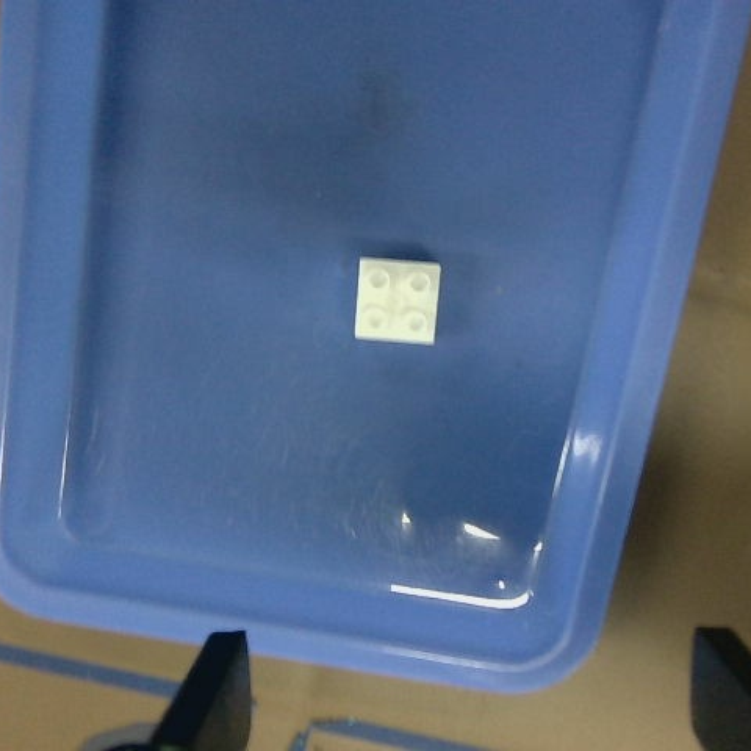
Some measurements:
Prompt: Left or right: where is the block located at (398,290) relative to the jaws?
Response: left

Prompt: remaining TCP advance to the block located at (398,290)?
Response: 0.136m

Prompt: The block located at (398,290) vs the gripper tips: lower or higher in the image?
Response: higher

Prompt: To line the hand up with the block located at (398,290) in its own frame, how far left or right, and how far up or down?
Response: left by 0.021m; up by 0.078m

